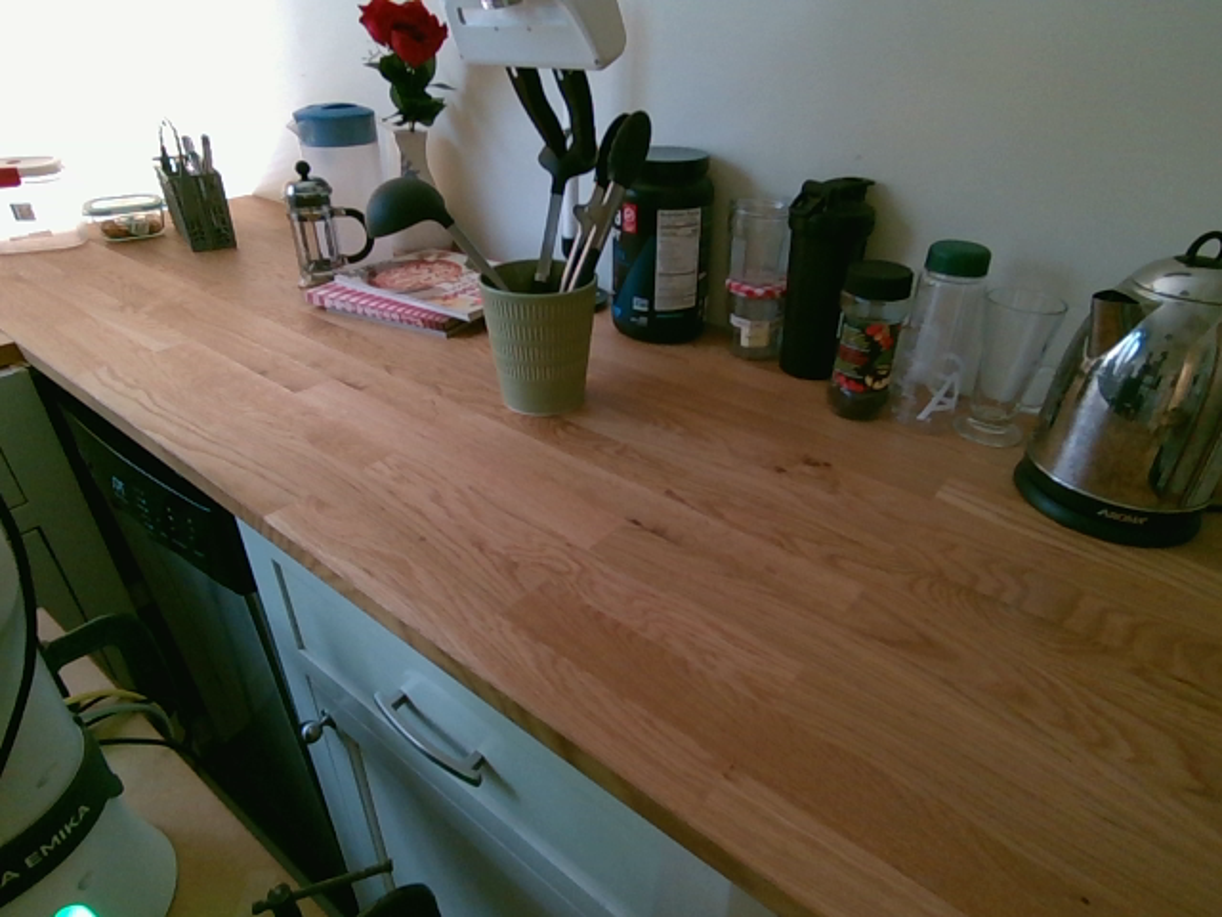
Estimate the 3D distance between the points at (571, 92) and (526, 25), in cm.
6.8
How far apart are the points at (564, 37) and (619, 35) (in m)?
0.047
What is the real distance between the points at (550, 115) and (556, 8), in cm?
12.9
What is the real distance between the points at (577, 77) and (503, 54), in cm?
7.4
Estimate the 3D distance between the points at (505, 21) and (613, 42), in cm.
11.5
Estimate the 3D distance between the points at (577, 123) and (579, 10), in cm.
12.9
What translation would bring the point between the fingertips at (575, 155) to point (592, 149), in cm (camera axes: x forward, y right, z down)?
-1.3, 1.8, -0.1
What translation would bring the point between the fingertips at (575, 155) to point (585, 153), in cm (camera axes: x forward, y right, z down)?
-1.9, 1.0, 0.6
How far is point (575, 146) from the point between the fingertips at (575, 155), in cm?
2.9
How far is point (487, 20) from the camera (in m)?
0.679
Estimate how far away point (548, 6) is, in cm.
61.9
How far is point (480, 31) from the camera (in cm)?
69.3
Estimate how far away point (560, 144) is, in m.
0.759
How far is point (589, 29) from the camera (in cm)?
60.2
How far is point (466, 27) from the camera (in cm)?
70.2
